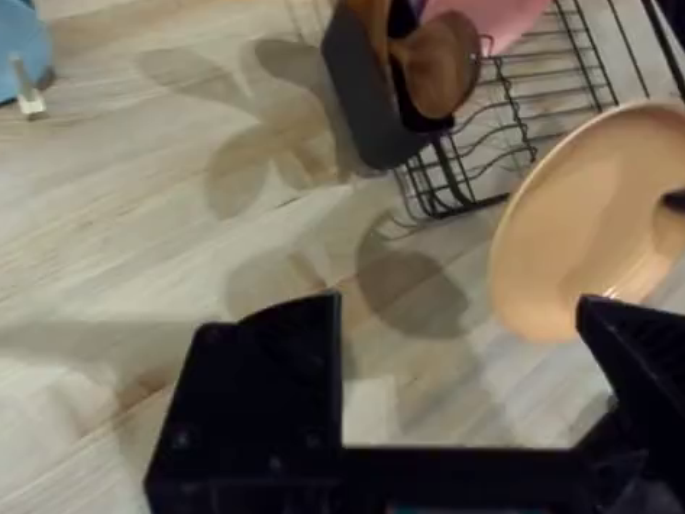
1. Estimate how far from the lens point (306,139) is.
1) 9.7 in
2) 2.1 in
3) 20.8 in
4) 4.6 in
3)
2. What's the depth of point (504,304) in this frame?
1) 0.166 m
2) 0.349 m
2)
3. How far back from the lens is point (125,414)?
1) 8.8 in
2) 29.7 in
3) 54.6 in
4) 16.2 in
4)
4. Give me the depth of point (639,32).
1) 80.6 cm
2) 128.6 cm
1)
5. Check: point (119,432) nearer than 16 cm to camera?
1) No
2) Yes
1)
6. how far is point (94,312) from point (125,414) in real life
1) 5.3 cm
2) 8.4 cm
2)
